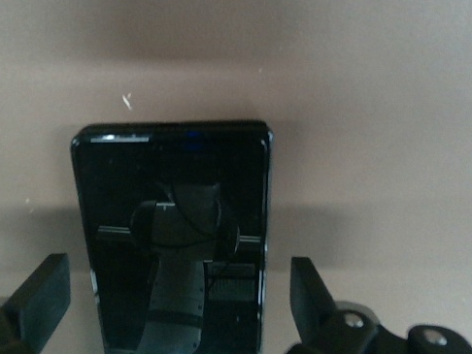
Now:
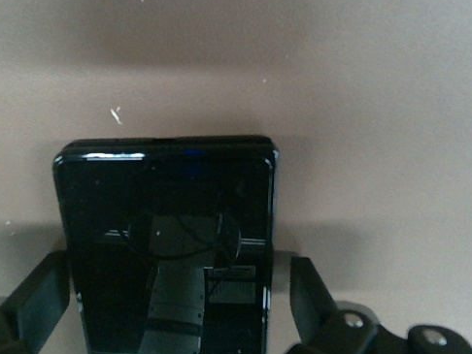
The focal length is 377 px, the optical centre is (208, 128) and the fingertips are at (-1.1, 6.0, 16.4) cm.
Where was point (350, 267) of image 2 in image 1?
[338, 246]
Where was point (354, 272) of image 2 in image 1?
[341, 251]
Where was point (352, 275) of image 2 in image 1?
[339, 255]
